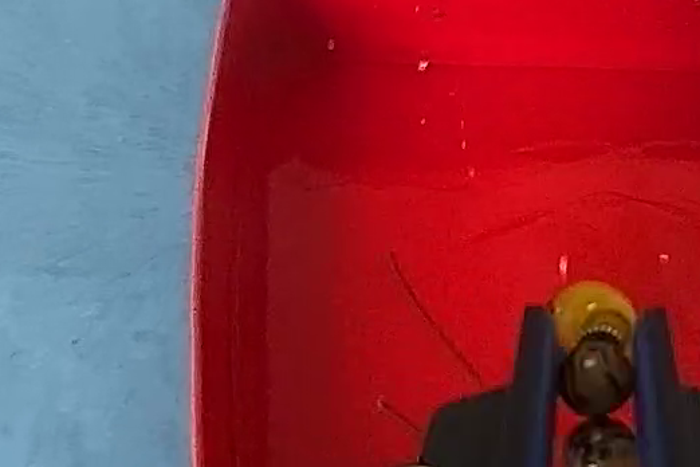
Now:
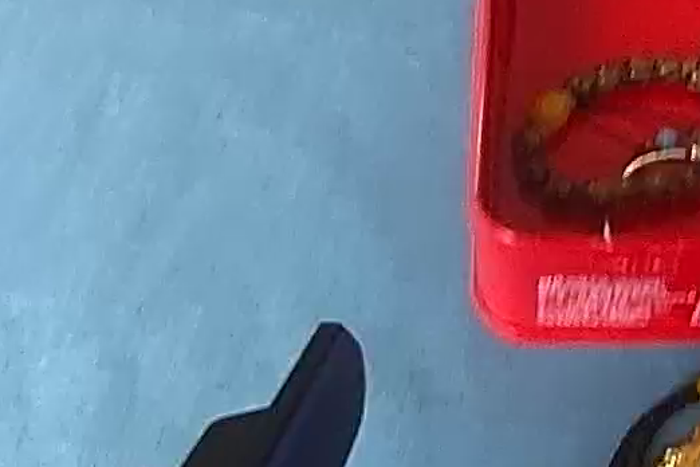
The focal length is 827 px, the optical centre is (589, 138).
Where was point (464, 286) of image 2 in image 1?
out of view
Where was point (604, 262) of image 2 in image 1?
out of view
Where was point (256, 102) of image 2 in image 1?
out of view
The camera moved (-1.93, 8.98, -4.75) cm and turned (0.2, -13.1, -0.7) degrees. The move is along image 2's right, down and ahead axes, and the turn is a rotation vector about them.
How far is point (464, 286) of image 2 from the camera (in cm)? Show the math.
In image 1: out of view, so can't triangulate
Depth by eye ≈ 24.6 cm
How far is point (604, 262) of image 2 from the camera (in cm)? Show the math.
In image 1: out of view, so can't triangulate
Depth by eye ≈ 19.3 cm
